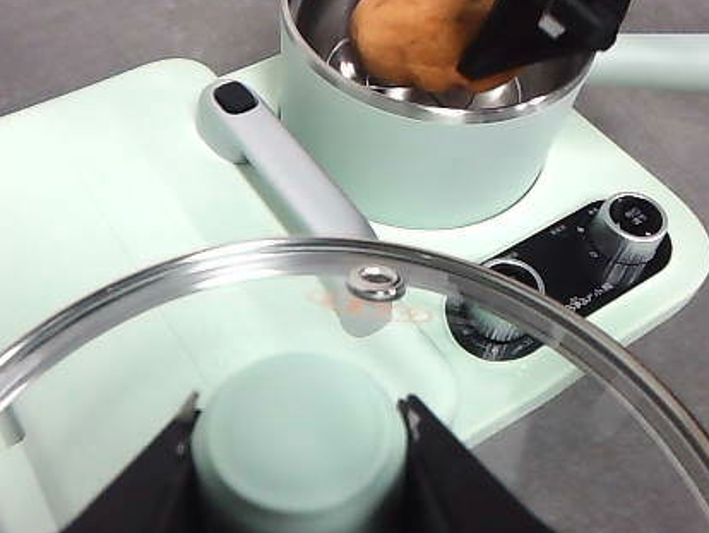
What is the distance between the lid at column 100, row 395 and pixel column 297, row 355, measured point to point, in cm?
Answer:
Roughly 10 cm.
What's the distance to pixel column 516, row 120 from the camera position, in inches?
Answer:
Around 14 in.
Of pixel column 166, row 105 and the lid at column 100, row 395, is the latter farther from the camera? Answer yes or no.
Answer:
no
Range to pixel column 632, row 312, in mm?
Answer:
Roughly 394 mm.
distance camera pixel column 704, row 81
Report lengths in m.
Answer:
It's roughly 0.42 m from the lens.
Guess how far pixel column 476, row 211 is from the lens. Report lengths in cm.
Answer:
The camera is 40 cm from pixel column 476, row 211.
